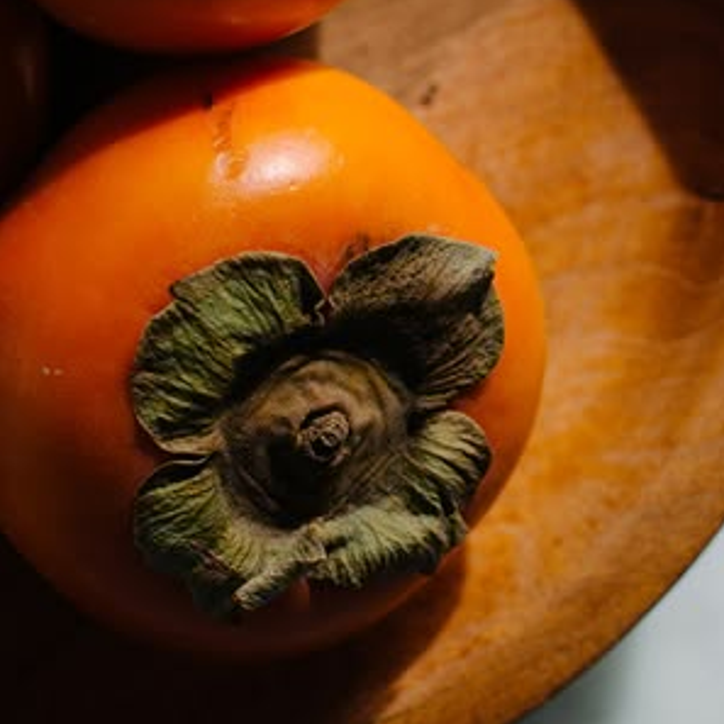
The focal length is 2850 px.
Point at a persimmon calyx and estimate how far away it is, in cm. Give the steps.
Position in the image: (313, 420)
Edge pixels: (152, 566), (493, 259)
Size in the image = √((493 - 152)² + (566 - 259)²) = 459 px
True size ≈ 5.6 cm
Depth = focal length × true size / size in the image = 2850 × 5.6 / 459 = 34.8 cm
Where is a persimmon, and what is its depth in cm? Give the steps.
Position in the image: (242, 357)
Edge pixels: (42, 571), (442, 147)
Size in the image = √((442 - 42)² + (571 - 147)²) = 583 px
True size ≈ 7.2 cm
Depth = focal length × true size / size in the image = 2850 × 7.2 / 583 = 35.2 cm
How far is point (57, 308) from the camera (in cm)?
35.0
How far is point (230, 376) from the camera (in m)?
0.345
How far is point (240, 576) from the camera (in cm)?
34.4
